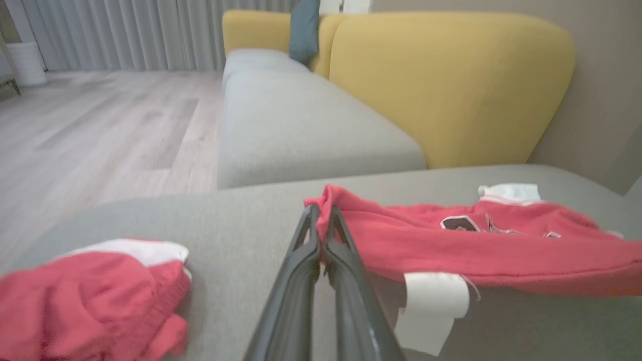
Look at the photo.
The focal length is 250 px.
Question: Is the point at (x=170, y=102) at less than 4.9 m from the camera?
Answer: yes

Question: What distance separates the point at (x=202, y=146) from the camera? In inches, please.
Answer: approximately 53.0 in

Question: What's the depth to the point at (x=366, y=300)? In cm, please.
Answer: approximately 6.2 cm

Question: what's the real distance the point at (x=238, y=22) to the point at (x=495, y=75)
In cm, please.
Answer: approximately 250.6 cm

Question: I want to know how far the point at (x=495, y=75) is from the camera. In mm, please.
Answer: approximately 555 mm

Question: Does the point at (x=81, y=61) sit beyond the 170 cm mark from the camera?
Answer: yes

